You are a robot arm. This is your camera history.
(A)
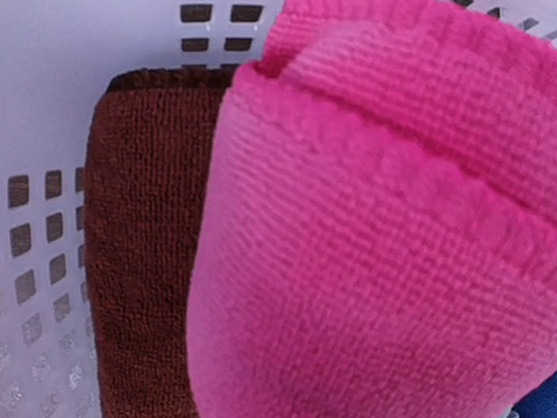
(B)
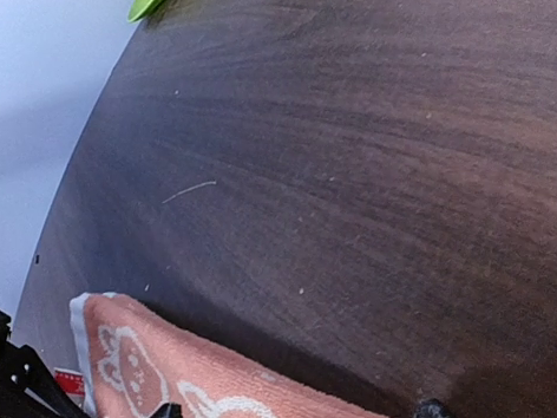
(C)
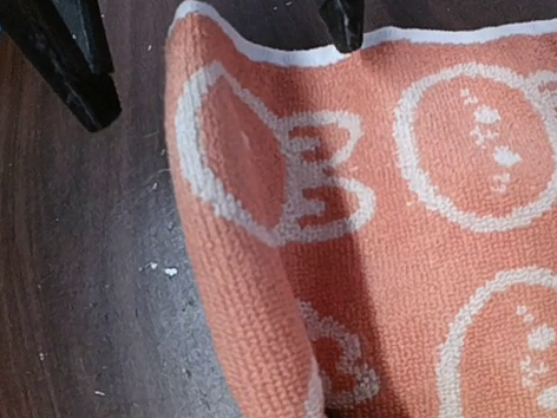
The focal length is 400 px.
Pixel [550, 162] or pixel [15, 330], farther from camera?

pixel [15, 330]

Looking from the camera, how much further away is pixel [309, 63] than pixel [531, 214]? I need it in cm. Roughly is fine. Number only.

3

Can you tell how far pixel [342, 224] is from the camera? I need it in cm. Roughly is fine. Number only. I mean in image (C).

10

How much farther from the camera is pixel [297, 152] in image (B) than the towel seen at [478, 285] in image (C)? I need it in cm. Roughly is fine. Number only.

9

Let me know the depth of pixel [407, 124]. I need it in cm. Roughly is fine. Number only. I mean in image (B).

14

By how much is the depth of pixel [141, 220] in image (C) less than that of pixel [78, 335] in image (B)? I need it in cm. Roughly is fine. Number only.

8

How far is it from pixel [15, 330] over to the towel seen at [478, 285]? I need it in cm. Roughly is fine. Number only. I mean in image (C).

17

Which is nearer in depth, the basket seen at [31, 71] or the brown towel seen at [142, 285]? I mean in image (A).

basket

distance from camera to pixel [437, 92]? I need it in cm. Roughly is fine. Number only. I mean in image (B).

13

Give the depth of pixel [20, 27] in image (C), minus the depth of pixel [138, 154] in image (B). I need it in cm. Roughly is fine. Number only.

-24

